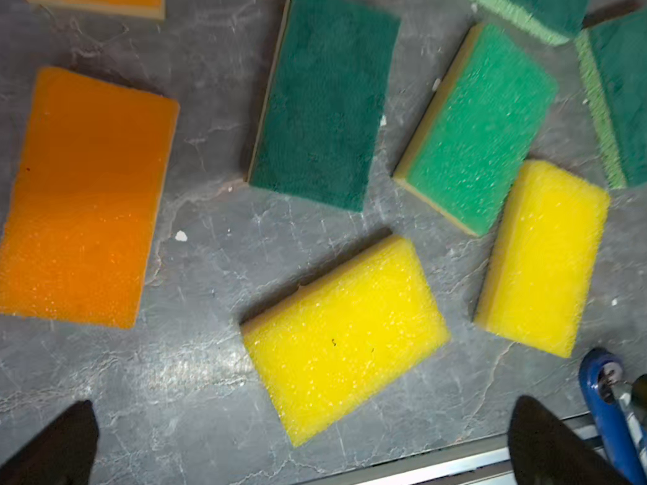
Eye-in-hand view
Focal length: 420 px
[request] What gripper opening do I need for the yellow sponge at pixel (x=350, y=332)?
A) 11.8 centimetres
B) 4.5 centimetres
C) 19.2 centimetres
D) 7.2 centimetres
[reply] D)
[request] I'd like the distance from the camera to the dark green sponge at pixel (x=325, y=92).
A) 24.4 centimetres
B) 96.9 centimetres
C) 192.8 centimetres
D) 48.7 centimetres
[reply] A)
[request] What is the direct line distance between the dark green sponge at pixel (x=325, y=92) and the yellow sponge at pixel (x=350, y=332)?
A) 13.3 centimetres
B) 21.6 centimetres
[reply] A)
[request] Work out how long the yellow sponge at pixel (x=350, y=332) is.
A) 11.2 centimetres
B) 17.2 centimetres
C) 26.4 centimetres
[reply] A)
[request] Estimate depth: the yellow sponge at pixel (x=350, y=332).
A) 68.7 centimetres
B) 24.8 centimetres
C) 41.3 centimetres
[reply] B)
